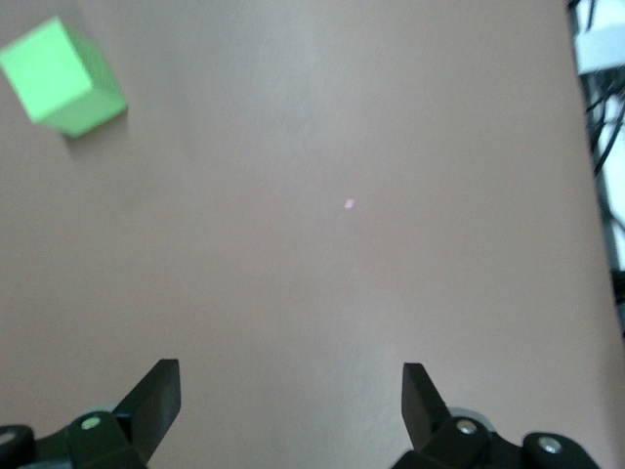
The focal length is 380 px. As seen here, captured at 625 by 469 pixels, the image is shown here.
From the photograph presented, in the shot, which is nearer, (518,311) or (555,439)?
(555,439)

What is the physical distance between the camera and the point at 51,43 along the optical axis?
30.9 centimetres

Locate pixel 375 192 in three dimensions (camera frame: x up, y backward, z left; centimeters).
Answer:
(4.6, -38.5, -6.1)

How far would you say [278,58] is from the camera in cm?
37.2

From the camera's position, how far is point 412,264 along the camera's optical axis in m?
0.392

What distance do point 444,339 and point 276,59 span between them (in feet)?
1.098

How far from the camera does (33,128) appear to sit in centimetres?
37.1

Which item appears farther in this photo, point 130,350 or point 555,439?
point 130,350

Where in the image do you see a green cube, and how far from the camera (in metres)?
(61, 76), 0.311 metres

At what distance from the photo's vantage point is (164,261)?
384 millimetres

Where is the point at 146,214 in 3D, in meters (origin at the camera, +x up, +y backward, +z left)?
(0.024, -0.380, 0.170)

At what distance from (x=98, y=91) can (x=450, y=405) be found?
1.507ft

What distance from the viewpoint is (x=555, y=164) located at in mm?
388

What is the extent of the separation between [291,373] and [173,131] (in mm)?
275

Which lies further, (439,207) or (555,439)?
(439,207)

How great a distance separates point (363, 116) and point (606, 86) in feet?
0.826

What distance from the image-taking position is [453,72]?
378mm

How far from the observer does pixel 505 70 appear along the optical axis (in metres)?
0.379
